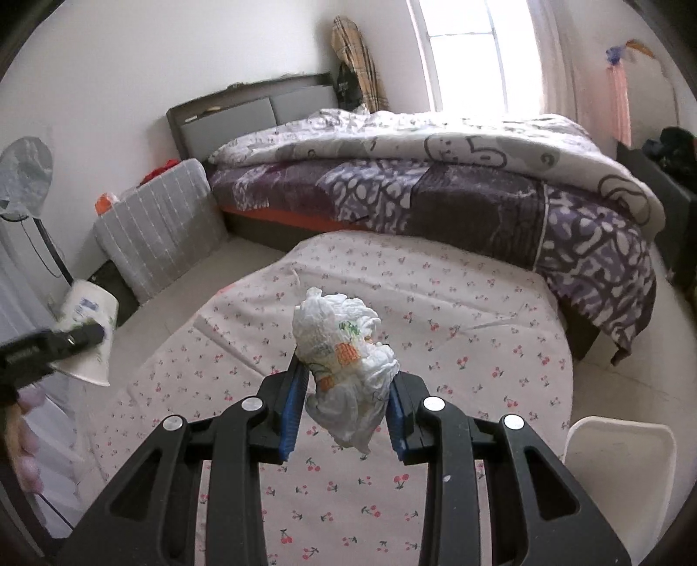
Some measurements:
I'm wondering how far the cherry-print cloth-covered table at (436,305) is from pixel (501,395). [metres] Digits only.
0.153
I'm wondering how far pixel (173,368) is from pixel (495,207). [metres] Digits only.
0.619
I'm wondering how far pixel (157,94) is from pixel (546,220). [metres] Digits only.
2.043
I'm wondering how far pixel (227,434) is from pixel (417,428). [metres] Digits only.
0.055
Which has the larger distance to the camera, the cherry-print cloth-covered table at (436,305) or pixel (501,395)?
cherry-print cloth-covered table at (436,305)
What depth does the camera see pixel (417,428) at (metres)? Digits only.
0.070
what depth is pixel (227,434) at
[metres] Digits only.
0.062
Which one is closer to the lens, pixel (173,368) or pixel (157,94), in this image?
pixel (173,368)
